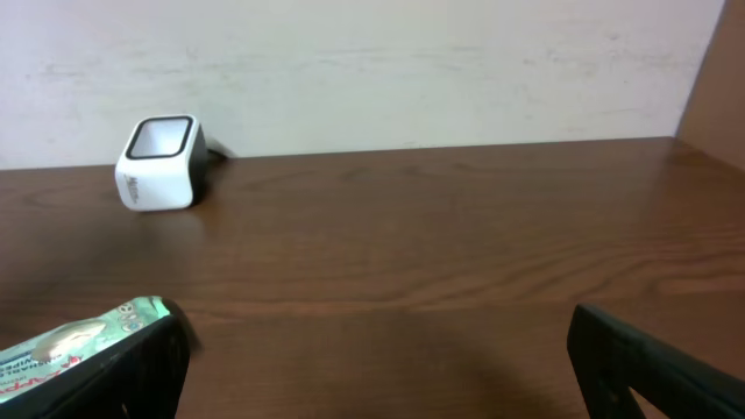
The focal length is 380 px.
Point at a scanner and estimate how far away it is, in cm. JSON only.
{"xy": [162, 147], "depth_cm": 46.4}
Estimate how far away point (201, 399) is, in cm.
25.2
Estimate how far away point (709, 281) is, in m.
0.326
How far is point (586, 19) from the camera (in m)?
0.509
